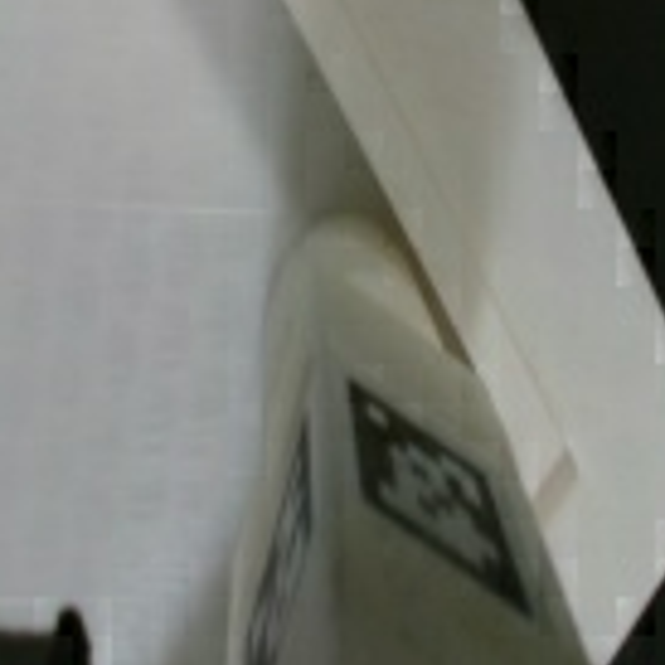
From the lens, the surface at (342, 638) is about 0.063 meters away.
Between the surface at (463, 264) and the surface at (216, 512), the one closer to the camera is the surface at (463, 264).
From where the picture was taken, the surface at (230, 342) is about 0.154 meters away.
The direct distance between the surface at (541, 259) and the surface at (216, 512) works out to 0.072 meters.
The estimated depth of the surface at (211, 351) from the camera is 0.154 meters.
Measured from the camera, the surface at (531, 36) is 0.122 meters away.
